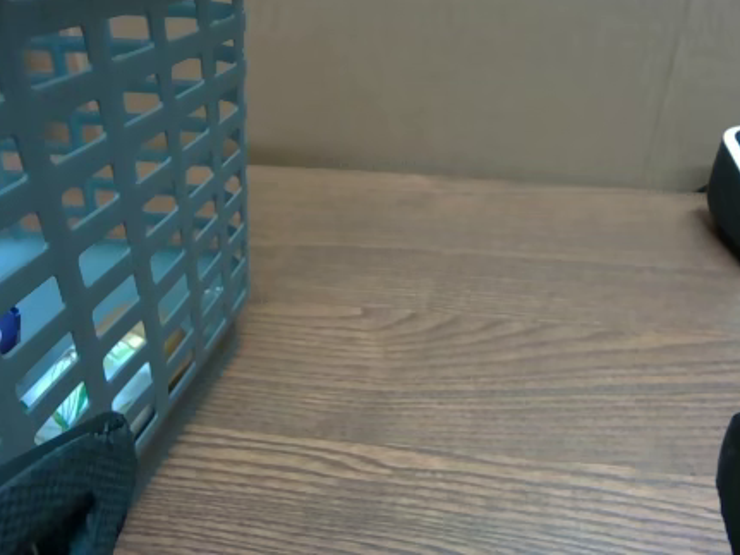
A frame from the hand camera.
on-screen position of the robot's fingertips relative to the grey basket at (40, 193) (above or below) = below
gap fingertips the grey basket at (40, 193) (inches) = 5.6
